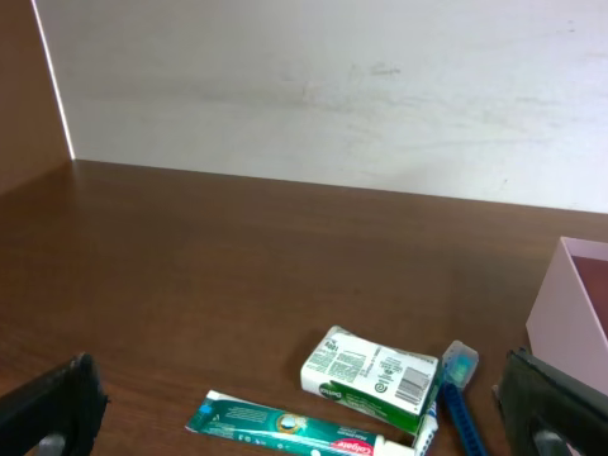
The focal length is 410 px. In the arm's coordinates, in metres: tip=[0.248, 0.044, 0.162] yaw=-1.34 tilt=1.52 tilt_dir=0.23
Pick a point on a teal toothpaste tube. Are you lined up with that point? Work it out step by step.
Teal toothpaste tube: pixel (231, 418)
Where the gripper would land if lowered vertically: below the picture
Gap right in the picture ~ -0.043 m
Gap up in the picture ~ 0.108 m
Picture right, in the arm's axes = (cos(yaw), sin(yaw)) = (cos(-1.34), sin(-1.34)) = (0.229, -0.973)
Picture up, in the arm's axes = (-sin(yaw), cos(yaw)) = (0.973, 0.229)
Move = gap right * picture right + gap up * picture up = -0.043 * (0.229, -0.973) + 0.108 * (0.973, 0.229) = (0.095, 0.067) m
Target = tip + move = (0.248, 0.044) + (0.095, 0.067) = (0.343, 0.111) m
Length of the move = sqrt(0.095**2 + 0.067**2) = 0.116 m
Lined up (within 0.02 m)? 0.116 >= 0.02, so no
